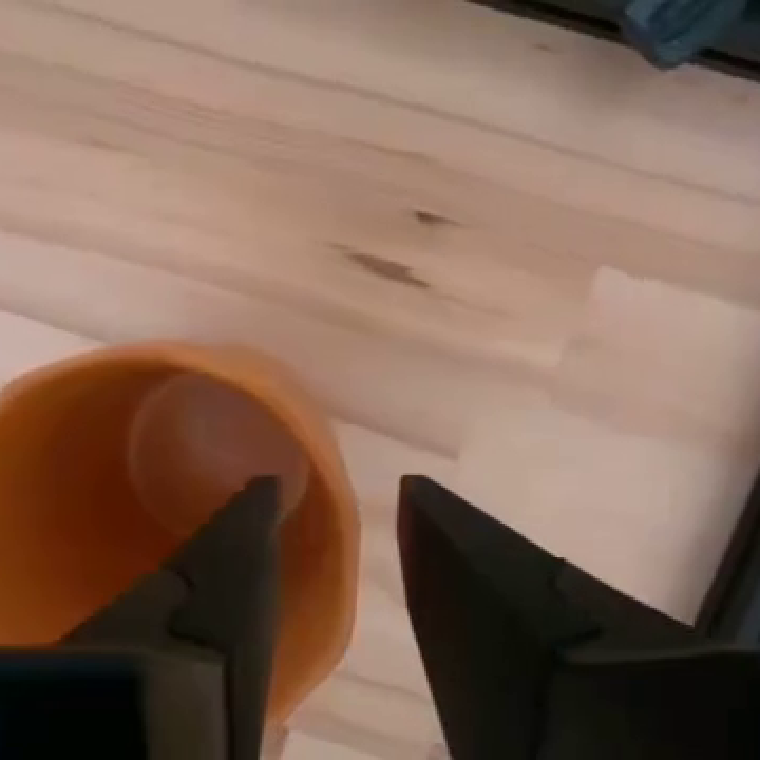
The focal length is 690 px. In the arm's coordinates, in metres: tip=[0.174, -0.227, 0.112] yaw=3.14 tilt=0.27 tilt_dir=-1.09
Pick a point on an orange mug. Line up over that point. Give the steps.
Orange mug: at (51, 530)
Going straight down, the gripper lands at: (363, 399)
Gap right in the picture ≈ -0.080 m
Gap up in the picture ≈ -0.027 m
Picture right, in the arm's axes = (cos(yaw), sin(yaw)) = (cos(3.14), sin(3.14)) = (-1.000, 0.002)
Picture up, in the arm's axes = (-sin(yaw), cos(yaw)) = (-0.002, -1.000)
Move = gap right × picture right + gap up × picture up = -0.080 × (-1.000, 0.002) + (-0.027) × (-0.002, -1.000) = (0.080, 0.027) m
Target = tip + move = (0.174, -0.227) + (0.080, 0.027) = (0.254, -0.200) m
Distance to move = √(0.080² + 0.027²) = 0.084 m
Lined up to begin with (within 0.02 m)? 0.084 ≥ 0.02, so no
